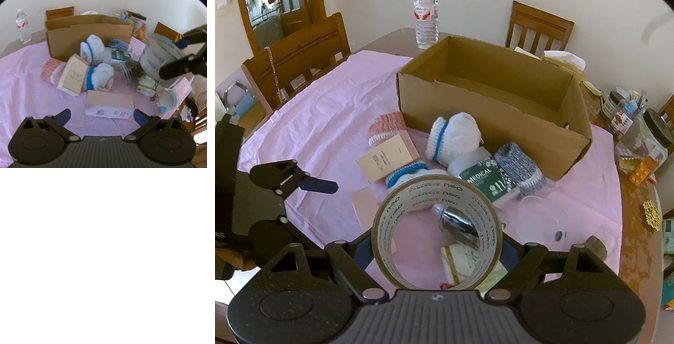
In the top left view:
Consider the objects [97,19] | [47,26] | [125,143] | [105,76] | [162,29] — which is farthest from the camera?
[162,29]

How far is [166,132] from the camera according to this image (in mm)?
55

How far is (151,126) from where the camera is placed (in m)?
0.07

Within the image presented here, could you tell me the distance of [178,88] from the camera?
244mm

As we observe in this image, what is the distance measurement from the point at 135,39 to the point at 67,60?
0.39 m

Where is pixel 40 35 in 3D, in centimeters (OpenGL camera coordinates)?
(-37.9, 32.0, -44.3)

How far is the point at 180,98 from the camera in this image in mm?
217

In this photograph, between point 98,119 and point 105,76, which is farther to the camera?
point 105,76

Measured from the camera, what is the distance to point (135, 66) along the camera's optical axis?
201 millimetres

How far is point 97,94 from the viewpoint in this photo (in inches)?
6.07

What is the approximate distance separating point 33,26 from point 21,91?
1.30 m

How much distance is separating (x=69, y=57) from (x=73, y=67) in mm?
97

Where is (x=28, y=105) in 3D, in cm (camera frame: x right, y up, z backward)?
(-15.8, -4.0, -15.8)

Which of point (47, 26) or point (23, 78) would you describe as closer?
point (23, 78)

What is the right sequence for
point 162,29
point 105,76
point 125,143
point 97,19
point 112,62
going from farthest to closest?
point 162,29 → point 97,19 → point 112,62 → point 105,76 → point 125,143

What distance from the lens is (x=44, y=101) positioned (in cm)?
17.4

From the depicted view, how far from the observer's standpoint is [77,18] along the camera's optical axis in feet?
1.14

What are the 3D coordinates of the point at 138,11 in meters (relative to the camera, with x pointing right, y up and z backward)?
(0.549, 1.134, -1.031)

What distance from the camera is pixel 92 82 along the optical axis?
194mm

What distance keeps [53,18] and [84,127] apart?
54.53 inches

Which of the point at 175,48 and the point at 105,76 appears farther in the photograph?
the point at 105,76

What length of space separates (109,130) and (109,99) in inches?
2.18

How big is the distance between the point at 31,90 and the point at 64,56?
0.418ft
